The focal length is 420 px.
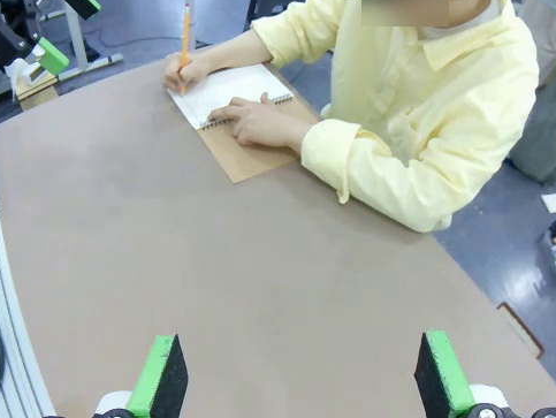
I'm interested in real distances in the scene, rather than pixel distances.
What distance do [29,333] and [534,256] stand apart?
197.8cm

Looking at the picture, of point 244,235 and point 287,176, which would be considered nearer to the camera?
point 244,235

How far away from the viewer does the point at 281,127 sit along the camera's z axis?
67.1 cm

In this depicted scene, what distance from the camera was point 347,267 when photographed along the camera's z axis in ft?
1.906

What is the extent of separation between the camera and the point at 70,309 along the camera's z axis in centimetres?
50.9

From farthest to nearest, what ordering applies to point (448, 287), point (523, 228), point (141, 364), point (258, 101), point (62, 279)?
point (523, 228), point (258, 101), point (448, 287), point (62, 279), point (141, 364)

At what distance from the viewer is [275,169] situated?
68.1cm

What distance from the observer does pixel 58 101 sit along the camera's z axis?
0.755 m

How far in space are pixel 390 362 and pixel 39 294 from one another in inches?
19.27

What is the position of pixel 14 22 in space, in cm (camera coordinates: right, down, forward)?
(-23.6, -16.6, 29.3)

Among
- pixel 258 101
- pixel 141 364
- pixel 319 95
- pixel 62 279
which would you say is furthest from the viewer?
pixel 319 95

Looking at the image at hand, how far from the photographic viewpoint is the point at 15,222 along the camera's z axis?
57.9cm

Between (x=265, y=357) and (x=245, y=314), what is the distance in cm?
6.3

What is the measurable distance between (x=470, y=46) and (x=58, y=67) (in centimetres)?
55.0

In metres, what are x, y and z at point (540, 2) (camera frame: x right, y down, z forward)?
(1.025, -0.842, 1.288)

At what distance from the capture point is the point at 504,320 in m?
0.543

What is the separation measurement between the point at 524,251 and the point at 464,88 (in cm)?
148.8

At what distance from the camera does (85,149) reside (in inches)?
26.84

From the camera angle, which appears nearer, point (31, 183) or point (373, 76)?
point (31, 183)

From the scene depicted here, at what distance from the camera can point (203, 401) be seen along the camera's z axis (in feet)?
1.496

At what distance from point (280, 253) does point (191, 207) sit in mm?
153

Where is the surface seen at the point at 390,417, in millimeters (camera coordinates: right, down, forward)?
(136, 256, 456)
